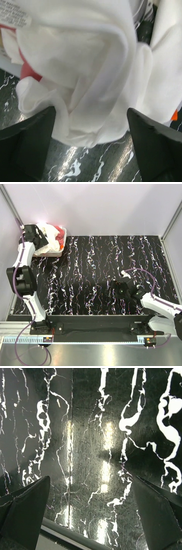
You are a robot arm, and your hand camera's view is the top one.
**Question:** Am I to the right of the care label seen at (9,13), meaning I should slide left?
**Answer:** yes

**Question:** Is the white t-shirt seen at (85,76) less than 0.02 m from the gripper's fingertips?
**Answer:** no

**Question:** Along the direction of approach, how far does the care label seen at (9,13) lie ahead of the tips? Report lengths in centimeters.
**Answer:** 3.5

